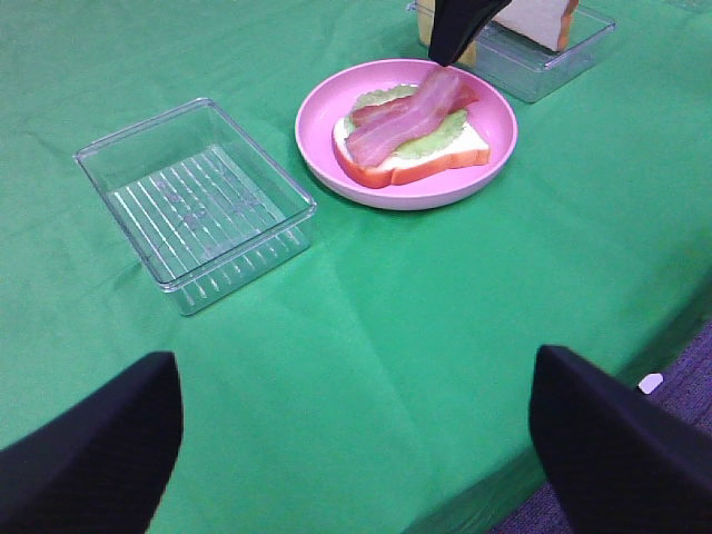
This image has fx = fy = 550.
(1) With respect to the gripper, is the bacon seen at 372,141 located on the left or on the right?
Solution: right
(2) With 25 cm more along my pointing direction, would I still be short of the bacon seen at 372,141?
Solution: yep
